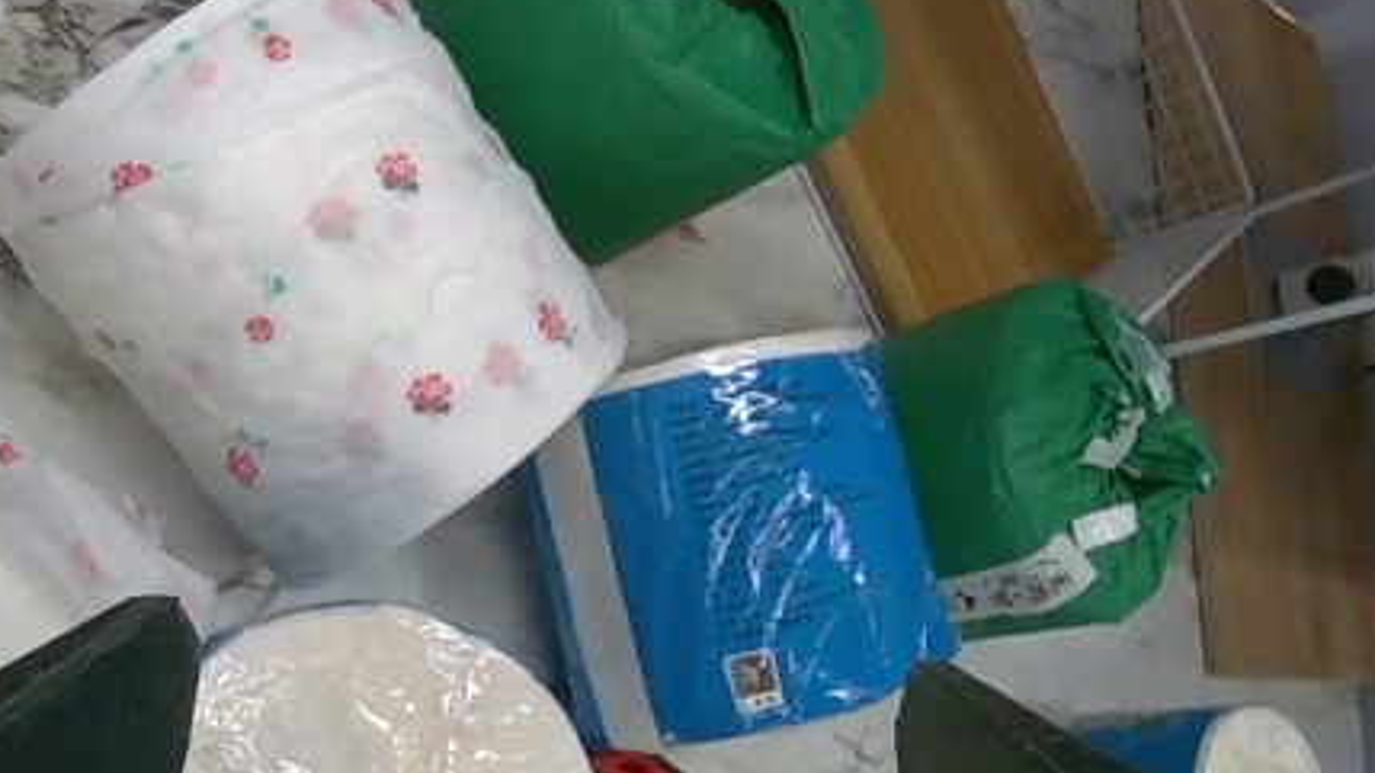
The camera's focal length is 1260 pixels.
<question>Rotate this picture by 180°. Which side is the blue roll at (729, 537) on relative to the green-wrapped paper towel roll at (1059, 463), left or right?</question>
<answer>Right</answer>
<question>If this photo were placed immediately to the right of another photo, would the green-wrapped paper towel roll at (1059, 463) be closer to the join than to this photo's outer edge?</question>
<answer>No</answer>
